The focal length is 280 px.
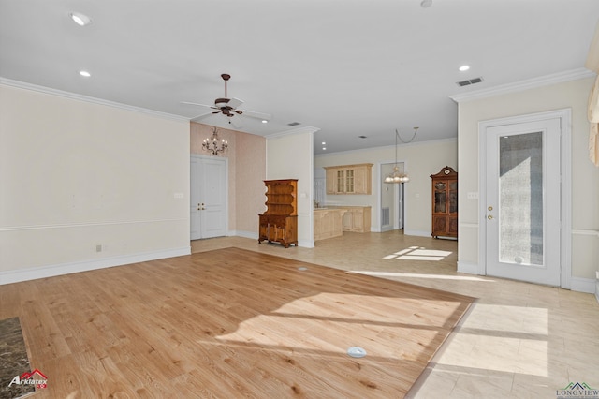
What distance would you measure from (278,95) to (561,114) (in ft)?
13.3

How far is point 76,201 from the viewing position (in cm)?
475

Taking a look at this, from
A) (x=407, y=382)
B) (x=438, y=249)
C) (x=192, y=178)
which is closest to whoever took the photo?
(x=407, y=382)

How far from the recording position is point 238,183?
29.7 ft

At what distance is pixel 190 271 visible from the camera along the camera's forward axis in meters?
4.84

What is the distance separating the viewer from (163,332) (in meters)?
2.67

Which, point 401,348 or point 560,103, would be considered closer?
point 401,348

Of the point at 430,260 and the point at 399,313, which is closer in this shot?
the point at 399,313

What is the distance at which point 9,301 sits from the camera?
3.46 meters

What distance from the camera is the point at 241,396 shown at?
5.95 feet

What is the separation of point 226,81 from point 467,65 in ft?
10.5

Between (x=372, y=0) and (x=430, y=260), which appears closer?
(x=372, y=0)

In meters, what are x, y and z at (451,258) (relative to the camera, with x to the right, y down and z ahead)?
(3.04, 1.19, 5.67)

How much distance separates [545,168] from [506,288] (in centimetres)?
178

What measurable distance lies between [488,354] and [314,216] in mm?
5748

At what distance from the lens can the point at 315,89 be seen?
4.49m

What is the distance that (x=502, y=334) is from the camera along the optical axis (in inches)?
103

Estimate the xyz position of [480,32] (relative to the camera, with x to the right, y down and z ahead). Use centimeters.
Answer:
(184, -170, 289)

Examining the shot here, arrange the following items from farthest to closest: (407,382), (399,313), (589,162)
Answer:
1. (589,162)
2. (399,313)
3. (407,382)

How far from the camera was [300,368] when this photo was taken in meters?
2.12

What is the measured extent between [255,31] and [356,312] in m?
3.14

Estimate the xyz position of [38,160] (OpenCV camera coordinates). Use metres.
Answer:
(-4.02, -0.60, 4.38)

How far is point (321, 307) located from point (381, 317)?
0.67 m
